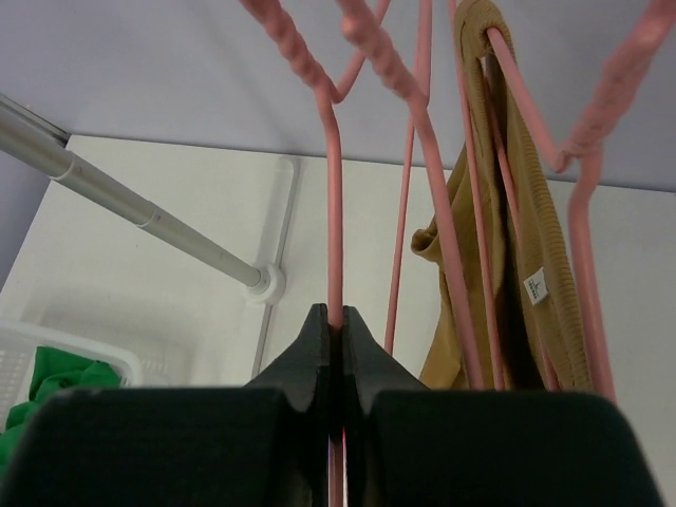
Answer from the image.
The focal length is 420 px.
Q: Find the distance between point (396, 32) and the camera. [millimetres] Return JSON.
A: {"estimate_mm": 336}
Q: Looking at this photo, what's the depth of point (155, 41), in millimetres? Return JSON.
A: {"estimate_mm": 435}
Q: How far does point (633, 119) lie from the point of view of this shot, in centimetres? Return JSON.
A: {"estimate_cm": 36.8}
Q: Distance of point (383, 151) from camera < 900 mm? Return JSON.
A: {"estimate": true}
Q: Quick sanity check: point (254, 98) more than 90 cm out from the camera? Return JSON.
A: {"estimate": false}
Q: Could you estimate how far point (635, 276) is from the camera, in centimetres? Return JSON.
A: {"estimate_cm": 44.7}
